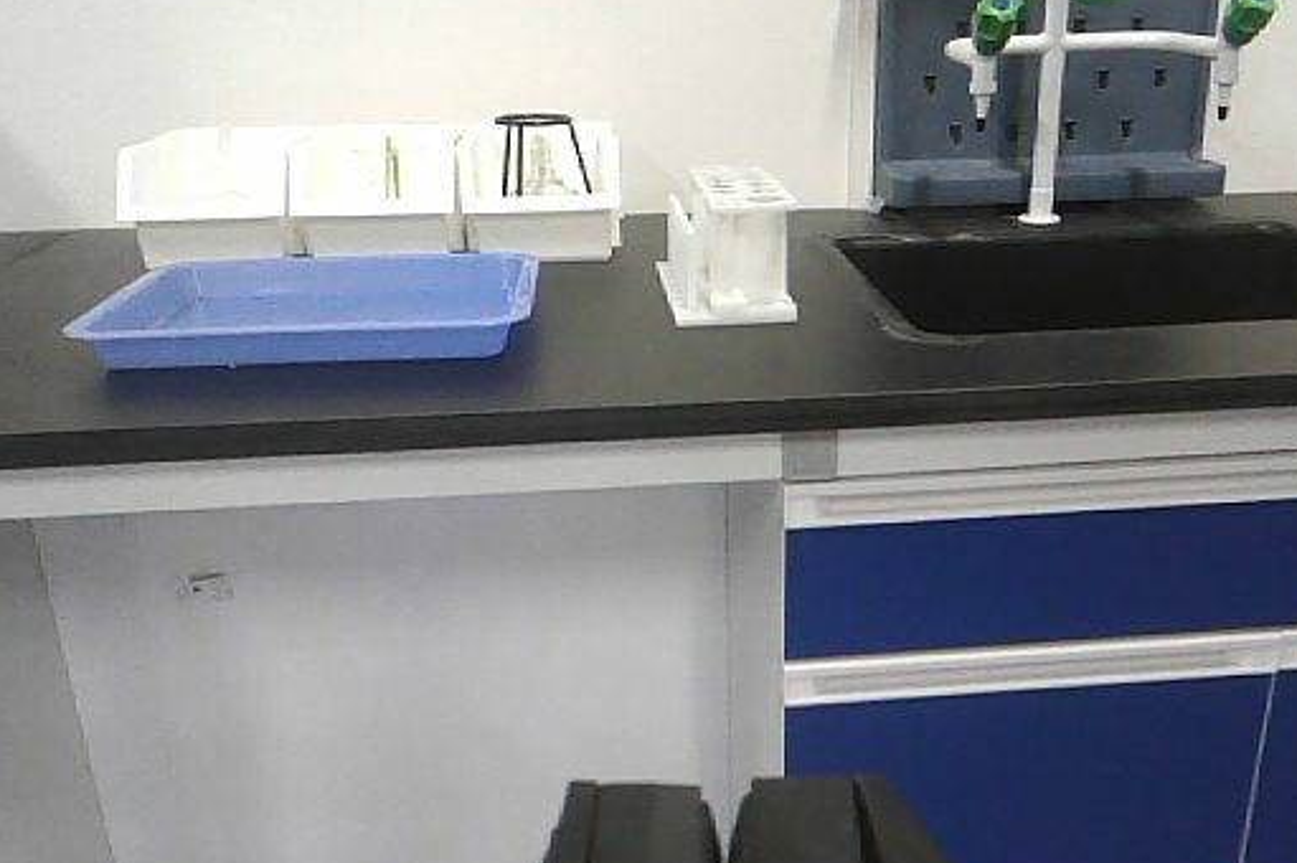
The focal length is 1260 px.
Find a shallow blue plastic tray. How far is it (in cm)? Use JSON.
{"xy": [381, 285], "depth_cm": 111.6}
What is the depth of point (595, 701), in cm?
134.3
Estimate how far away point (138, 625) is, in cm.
125.7
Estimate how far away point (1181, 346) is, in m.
0.933
